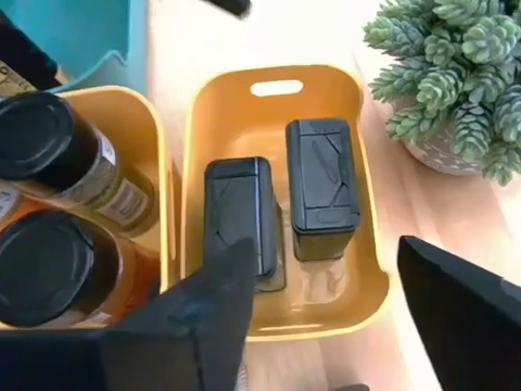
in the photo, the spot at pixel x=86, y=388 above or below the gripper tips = below
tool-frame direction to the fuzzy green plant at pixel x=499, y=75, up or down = up
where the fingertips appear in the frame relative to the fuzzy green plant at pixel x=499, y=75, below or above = below
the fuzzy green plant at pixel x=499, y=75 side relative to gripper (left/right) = right
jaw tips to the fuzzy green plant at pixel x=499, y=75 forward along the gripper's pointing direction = 67 mm
